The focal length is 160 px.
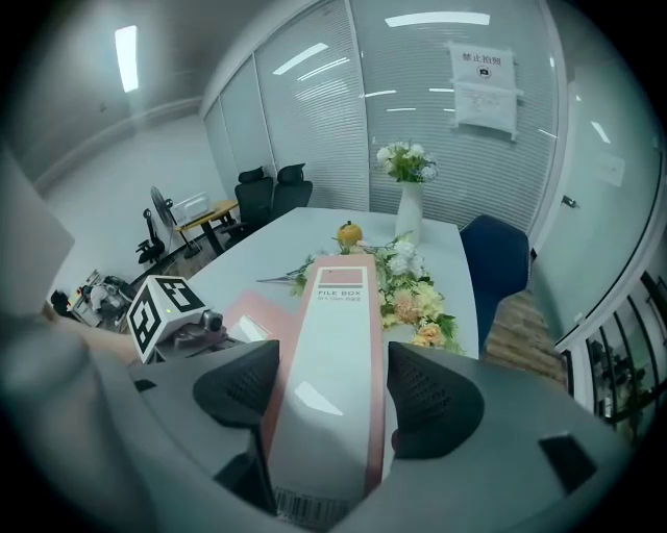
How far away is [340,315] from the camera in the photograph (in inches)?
3.88

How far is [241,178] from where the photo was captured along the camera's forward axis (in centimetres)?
164.6

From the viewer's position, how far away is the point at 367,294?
105mm

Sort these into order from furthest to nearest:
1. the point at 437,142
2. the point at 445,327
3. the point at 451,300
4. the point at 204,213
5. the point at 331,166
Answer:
the point at 204,213 → the point at 331,166 → the point at 437,142 → the point at 451,300 → the point at 445,327

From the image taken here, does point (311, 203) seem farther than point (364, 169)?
Yes

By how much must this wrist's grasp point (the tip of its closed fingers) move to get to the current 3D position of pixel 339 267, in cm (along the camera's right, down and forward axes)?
(1.3, -5.2, 1.6)

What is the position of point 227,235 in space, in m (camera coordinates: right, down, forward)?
(-2.083, -0.611, 2.819)

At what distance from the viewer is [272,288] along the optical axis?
471mm

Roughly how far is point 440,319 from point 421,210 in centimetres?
36.1

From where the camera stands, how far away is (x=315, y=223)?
817mm

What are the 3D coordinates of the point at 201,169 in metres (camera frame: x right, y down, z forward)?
(-2.680, -2.011, 2.400)

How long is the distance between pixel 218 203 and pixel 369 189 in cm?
220.4

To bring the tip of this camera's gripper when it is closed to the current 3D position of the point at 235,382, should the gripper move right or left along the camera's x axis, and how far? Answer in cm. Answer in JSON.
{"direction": "left", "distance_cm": 3.2}

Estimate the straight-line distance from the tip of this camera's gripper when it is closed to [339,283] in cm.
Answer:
4.3

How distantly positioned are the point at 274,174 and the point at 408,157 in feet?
5.631

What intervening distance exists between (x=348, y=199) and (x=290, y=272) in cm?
96.0

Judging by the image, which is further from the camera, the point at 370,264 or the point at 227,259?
the point at 227,259

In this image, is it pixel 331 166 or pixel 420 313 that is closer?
pixel 420 313

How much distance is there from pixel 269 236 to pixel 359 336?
2.547ft

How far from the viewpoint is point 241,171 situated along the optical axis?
6.691 feet

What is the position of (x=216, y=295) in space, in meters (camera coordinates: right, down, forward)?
(-0.400, 0.102, 0.474)

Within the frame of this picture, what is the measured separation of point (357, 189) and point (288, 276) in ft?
3.145

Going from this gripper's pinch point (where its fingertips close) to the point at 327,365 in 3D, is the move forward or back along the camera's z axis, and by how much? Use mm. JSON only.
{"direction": "back", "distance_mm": 28}

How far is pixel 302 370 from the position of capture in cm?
7.8

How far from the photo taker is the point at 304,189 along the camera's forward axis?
1.120m

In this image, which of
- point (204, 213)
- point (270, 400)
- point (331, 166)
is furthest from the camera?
point (204, 213)

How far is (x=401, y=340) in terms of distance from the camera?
293 mm
